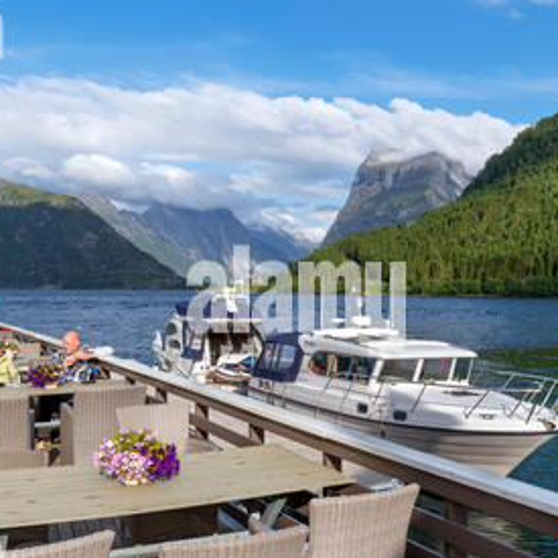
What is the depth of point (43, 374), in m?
7.766
